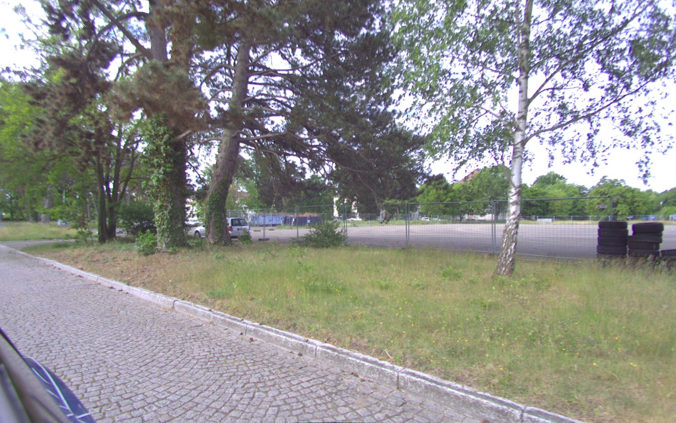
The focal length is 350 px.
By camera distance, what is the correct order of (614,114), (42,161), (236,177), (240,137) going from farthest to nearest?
(42,161)
(236,177)
(240,137)
(614,114)

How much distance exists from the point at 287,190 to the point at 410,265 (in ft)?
41.0

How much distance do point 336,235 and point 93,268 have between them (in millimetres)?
8834

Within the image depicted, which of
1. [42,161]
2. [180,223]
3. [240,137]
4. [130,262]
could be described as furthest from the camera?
[42,161]

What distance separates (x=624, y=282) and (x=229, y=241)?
11.7 metres

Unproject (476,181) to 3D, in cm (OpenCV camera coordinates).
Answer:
(345, -68, 845)

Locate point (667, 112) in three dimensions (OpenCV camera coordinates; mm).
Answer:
(6083, -1714, 6381)

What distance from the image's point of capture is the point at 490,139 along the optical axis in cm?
745

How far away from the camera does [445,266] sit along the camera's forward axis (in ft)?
27.5

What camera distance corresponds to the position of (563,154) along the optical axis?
734cm

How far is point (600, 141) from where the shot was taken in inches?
304

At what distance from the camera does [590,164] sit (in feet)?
23.2

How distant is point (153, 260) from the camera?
9605 millimetres

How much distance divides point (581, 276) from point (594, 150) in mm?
2785

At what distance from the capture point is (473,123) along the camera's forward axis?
7392mm

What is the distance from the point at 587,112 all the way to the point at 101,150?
16190 mm

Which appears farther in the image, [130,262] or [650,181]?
[130,262]

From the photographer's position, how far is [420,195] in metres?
13.3

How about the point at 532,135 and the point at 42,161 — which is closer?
the point at 532,135

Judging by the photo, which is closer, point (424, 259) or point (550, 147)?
point (550, 147)

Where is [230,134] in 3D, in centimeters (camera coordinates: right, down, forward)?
(-414, -299, 1425)

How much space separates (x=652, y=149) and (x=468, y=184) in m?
3.37

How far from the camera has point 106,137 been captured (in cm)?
1343
